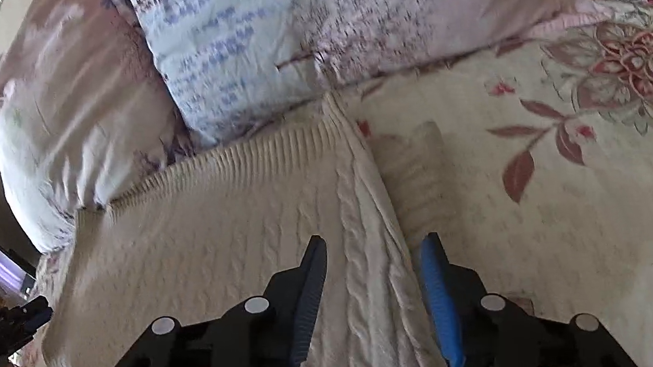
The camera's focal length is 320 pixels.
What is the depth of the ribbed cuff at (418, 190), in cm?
20.1
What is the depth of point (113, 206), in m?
0.299
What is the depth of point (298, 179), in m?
0.235
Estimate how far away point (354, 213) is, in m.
0.186
